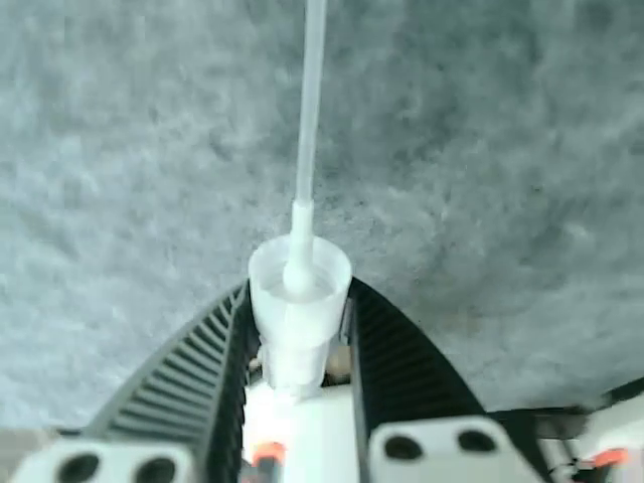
[INFO] camera range to point (263, 165): 5.6 in
[INFO] point (471, 164) depth value: 5.8 in
[INFO] point (444, 406) range from camera: 3.3 in
[INFO] distance from camera to point (118, 231): 6.3 in
[INFO] distance from camera to point (504, 262): 7.3 in
[INFO] camera range to point (599, 244): 7.1 in
[INFO] point (533, 46) z-depth: 4.8 in
